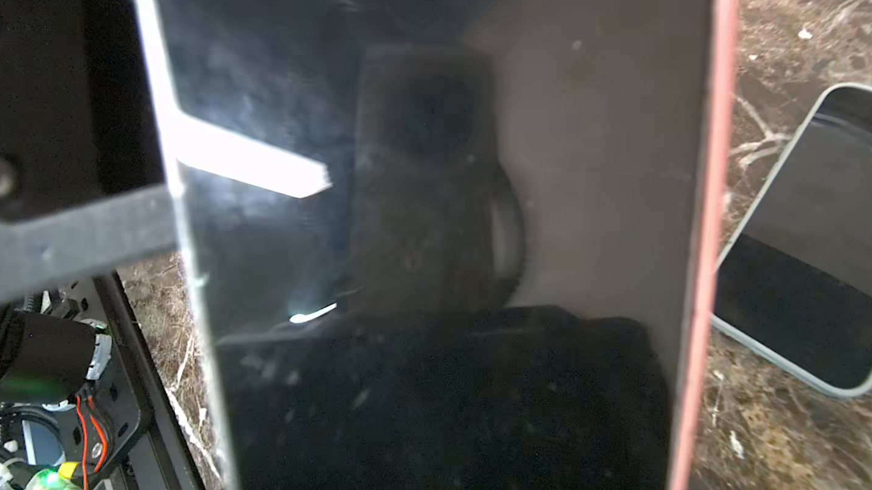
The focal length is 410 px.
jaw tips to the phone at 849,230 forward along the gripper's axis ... 11.8 centimetres
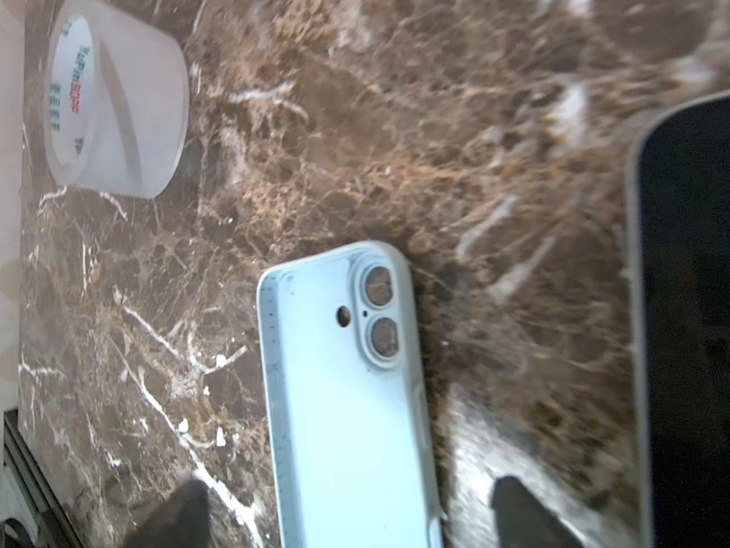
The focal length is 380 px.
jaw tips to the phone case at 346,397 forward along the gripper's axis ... 5.3 centimetres
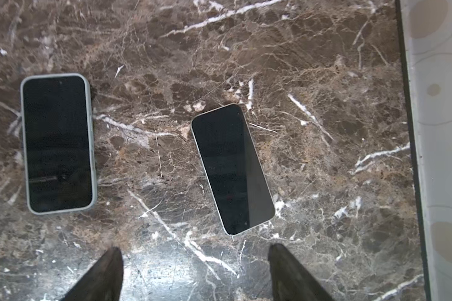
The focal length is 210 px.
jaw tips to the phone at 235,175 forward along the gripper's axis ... 15.2 centimetres
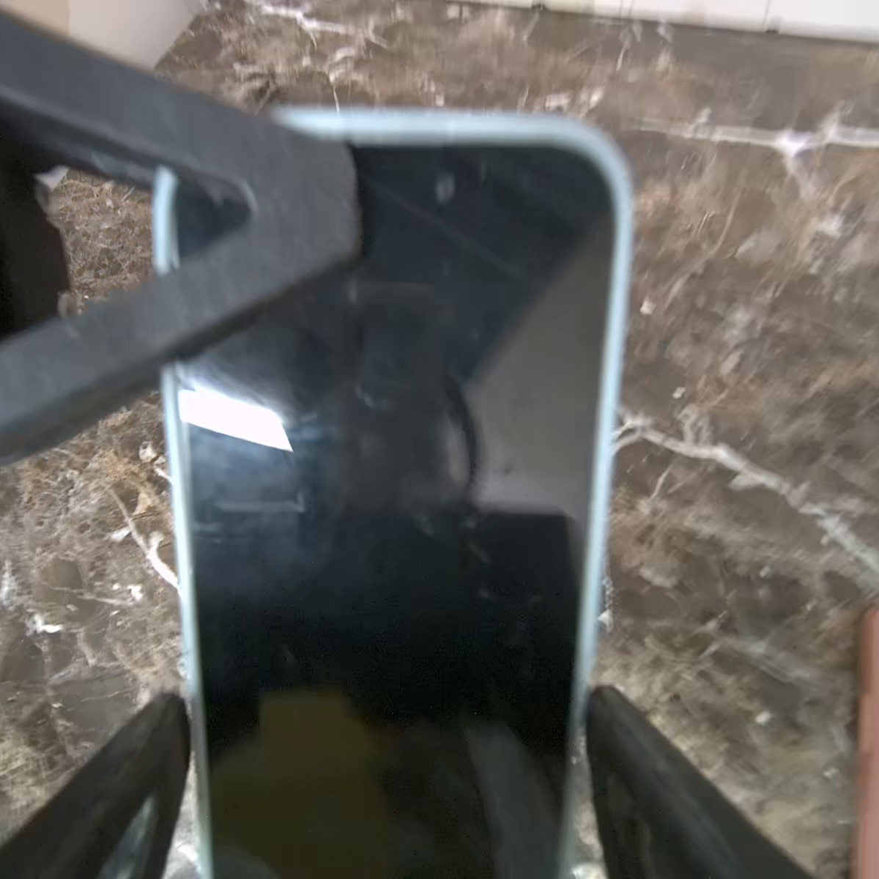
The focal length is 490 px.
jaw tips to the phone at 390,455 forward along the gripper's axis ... 1.0 centimetres
